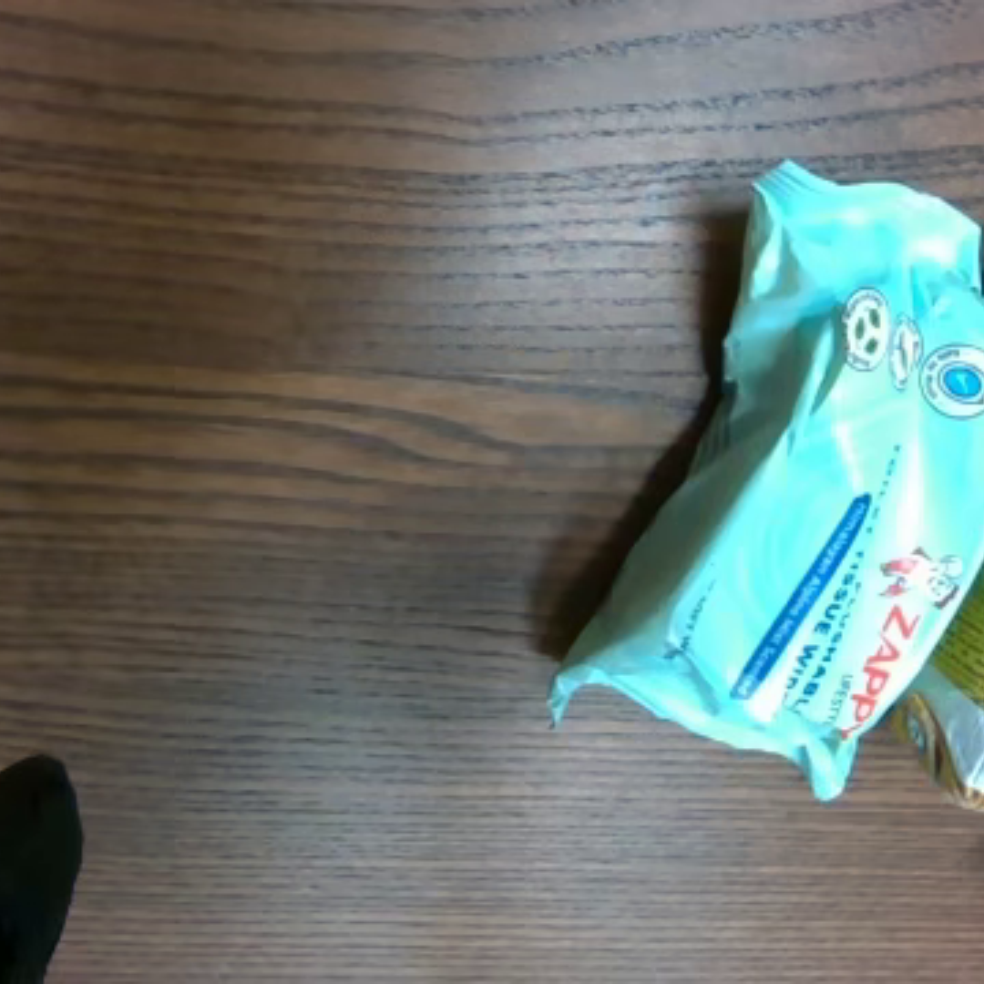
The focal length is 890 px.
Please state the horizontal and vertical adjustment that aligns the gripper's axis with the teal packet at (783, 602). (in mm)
51 millimeters right, then 24 millimeters down
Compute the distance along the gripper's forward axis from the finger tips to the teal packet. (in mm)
roughly 77 millimeters
